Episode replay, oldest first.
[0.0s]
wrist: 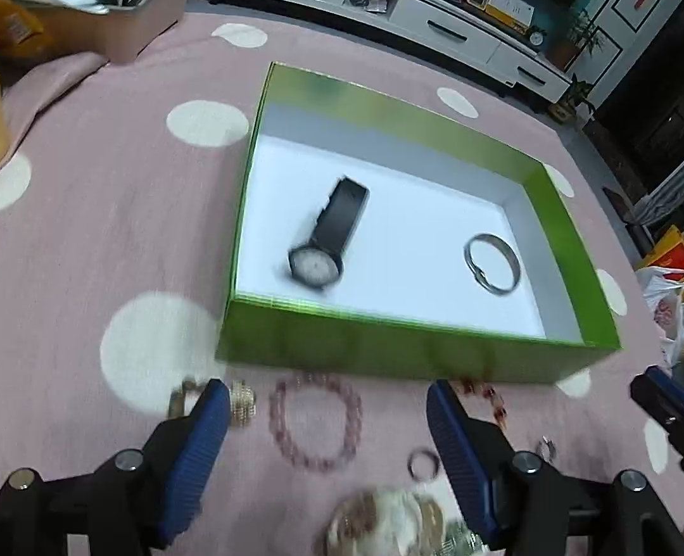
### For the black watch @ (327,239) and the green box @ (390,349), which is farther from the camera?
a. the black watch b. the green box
a

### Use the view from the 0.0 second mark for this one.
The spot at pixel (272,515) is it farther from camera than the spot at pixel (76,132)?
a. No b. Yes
a

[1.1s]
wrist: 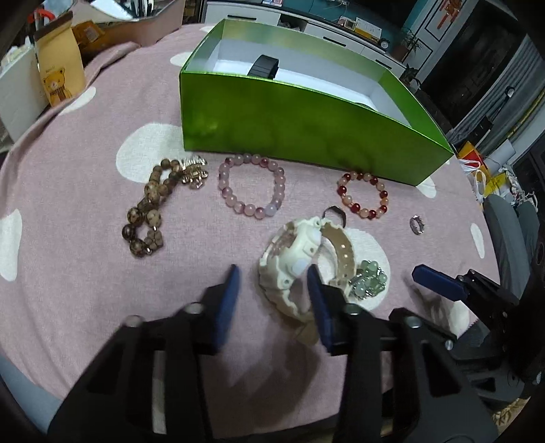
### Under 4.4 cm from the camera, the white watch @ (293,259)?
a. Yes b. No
b

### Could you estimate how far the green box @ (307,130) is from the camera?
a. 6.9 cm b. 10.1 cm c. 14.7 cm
c

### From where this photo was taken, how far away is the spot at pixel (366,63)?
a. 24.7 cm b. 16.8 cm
a

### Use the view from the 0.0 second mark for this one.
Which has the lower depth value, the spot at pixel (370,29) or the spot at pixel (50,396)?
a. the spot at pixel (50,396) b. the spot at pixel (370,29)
a

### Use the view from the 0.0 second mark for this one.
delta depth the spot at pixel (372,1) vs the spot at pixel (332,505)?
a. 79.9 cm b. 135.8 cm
b

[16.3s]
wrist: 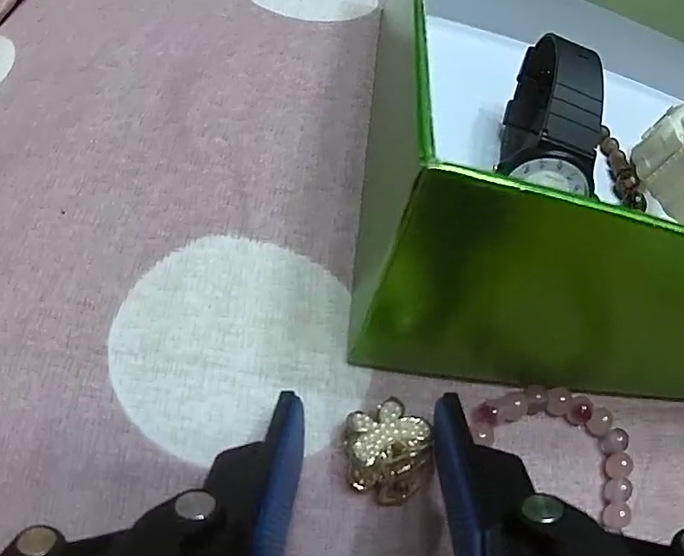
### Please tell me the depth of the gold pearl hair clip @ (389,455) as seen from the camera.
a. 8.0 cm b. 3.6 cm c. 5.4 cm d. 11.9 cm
d

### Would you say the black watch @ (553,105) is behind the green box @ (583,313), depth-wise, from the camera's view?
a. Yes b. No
a

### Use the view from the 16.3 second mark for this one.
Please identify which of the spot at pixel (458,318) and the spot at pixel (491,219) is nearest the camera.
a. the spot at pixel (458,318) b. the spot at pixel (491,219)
b

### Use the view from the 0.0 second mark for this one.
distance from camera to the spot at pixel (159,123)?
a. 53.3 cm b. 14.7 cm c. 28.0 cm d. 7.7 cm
c

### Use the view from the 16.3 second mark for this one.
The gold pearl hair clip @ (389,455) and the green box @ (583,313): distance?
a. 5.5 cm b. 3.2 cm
a

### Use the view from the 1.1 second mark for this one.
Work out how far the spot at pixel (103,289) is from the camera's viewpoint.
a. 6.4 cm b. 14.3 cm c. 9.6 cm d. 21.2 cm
c

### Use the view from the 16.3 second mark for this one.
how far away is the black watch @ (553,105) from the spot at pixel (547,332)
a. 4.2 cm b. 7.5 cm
b

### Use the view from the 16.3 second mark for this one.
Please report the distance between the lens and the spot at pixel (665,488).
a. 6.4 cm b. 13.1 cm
b

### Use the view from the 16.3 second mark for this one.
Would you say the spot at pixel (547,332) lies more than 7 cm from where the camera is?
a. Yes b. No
a

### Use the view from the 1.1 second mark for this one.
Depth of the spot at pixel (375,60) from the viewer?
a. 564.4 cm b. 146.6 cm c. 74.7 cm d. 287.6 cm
b

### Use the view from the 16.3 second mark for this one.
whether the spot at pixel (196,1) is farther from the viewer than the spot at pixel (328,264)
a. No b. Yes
b

